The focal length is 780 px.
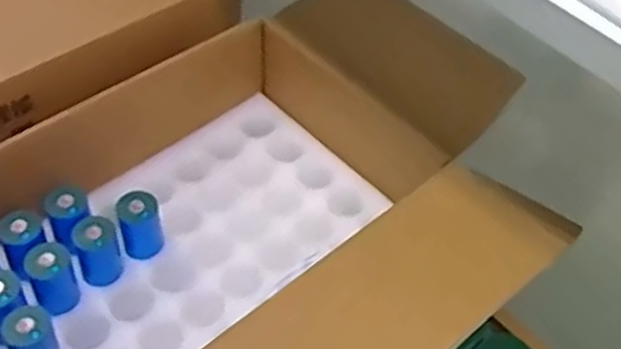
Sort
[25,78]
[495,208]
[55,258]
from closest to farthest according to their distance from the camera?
[495,208] → [55,258] → [25,78]

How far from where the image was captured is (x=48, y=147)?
0.778 meters

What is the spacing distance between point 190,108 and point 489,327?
1.372 feet

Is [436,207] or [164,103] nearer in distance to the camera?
[436,207]

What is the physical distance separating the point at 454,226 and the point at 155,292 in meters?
0.310

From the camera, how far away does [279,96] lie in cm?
96.5

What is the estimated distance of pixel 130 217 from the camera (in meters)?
0.768

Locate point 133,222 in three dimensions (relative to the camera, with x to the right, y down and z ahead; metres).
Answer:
(-0.173, 0.047, 0.773)

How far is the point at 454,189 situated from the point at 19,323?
1.264 feet

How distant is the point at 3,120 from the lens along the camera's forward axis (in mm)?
821

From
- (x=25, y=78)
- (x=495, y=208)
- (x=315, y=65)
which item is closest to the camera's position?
(x=495, y=208)

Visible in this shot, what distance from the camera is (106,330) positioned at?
0.746 m

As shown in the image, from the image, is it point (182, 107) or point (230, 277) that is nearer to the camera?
point (230, 277)

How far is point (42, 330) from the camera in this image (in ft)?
2.243

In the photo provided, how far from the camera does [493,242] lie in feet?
2.048

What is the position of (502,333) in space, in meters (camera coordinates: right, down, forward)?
(0.215, 0.178, 0.875)

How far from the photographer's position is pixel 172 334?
2.467 ft

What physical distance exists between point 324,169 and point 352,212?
6.6cm

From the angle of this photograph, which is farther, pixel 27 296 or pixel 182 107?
pixel 182 107

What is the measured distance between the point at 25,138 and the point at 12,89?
0.252ft

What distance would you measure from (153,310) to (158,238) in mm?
74

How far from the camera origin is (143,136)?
2.812ft

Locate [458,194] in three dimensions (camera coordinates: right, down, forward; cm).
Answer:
(12.7, 1.7, 66.5)
